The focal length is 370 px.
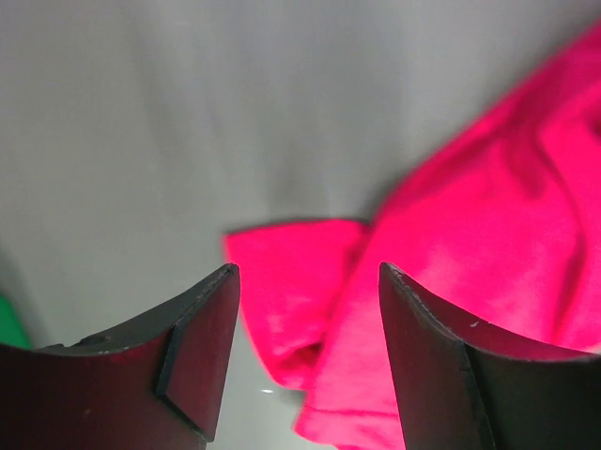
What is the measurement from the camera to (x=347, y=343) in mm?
186

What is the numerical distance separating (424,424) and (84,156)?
6.81 inches

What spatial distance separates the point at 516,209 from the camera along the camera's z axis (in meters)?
0.157

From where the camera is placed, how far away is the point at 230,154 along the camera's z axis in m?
0.170

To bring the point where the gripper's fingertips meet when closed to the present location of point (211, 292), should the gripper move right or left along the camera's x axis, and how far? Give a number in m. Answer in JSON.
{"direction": "left", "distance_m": 0.029}

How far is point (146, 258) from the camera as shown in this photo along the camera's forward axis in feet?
0.617

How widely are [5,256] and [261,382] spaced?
0.154 meters

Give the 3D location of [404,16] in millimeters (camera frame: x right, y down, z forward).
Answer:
(41, -87, 151)

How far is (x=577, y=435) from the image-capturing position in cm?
4.3

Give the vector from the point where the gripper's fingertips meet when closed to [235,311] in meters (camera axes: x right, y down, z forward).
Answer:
(-0.028, 0.014, -0.008)

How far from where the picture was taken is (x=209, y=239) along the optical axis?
0.608 ft

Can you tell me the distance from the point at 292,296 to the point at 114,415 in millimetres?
133

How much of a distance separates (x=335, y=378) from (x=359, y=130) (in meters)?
0.127

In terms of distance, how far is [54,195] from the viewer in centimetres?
17.4

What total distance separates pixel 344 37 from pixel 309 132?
1.64 inches

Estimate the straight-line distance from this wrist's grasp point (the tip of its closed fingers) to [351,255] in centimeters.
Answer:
4.1

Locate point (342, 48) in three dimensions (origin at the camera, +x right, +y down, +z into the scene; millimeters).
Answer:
(16, -75, 154)

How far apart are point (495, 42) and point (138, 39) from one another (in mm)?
151

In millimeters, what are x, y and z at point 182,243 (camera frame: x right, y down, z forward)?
(-62, 9, 186)

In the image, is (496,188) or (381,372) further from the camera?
(381,372)

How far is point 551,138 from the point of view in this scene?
147 millimetres

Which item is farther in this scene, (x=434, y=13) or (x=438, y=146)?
(x=438, y=146)

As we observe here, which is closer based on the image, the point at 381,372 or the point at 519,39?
the point at 519,39

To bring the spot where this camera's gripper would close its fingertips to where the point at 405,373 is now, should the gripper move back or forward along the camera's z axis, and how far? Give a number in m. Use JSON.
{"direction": "back", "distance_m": 0.043}

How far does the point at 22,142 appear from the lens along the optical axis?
0.164m
